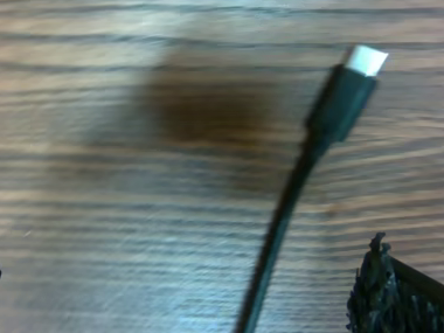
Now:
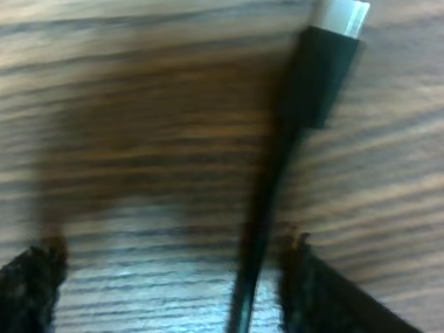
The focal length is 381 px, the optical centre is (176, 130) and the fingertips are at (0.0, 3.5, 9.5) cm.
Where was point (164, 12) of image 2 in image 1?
[233, 41]
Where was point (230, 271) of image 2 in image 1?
[255, 247]
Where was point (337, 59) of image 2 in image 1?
[359, 92]
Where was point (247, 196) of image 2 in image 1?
[279, 188]
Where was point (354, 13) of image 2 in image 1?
[375, 60]
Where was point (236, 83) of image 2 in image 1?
[280, 100]
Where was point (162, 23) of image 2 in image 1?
[231, 49]
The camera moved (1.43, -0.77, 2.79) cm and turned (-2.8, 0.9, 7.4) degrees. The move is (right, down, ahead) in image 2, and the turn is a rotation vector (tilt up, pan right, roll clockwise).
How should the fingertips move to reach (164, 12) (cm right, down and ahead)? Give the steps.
In image 1: (233, 41)
Lens distortion: small
Corrected for the turn = (233, 41) rotated by (2.8, -0.9, -7.4) degrees = (214, 15)
Shift in x = 214 − 164 = 50 px
Pixels from centre = 214 − 176 = 38 px
Depth = (focal length × move right − pixels from centre × move ahead) ÷ shift = (381 × 1.43 − 38 × 2.79) ÷ 50 = (544.83 − 106.02) ÷ 50 = 438.81 ÷ 50 = 8.8 cm
Right of the camera = (x − centre x) × depth ÷ focal length = (164 − 176) × 8.8 ÷ 381 = -0.3 cm
Down from the camera = (y − centre y) × depth ÷ focal length = (12 − 130) × 8.8 ÷ 381 = -2.7 cm
From the fingertips = (right, down, depth) − fingertips = (-0.3, -2.7, 8.8) − (0.0, 3.5, 9.5) = (-0.3, -6.2, -0.7) cm
Would the fingertips close on that exact spot? no
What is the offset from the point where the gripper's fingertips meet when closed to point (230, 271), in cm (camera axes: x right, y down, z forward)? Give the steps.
In image 1: (255, 247)
Lens distortion: small
Corrected for the turn = (255, 247) rotated by (2.8, -0.9, -7.4) degrees = (261, 216)
Shift in y = 216 − 271 = -55 px
Pixels from centre = 216 − 130 = 86 px
Depth = (focal length × move down − pixels from centre × move ahead) ÷ shift = (381 × (-0.77) − 86 × 2.79) ÷ (-55) = (-293.37 − 239.94) ÷ (-55) = -533.31 ÷ (-55) = 9.7 cm
Right of the camera = (x − centre x) × depth ÷ focal length = (230 − 176) × 9.7 ÷ 381 = 1.4 cm
Down from the camera = (y − centre y) × depth ÷ focal length = (271 − 130) × 9.7 ÷ 381 = 3.6 cm
From the fingertips = (right, down, depth) − fingertips = (1.4, 3.6, 9.7) − (0.0, 3.5, 9.5) = (1.4, 0.1, 0.2) cm
Would the fingertips close on that exact spot? yes
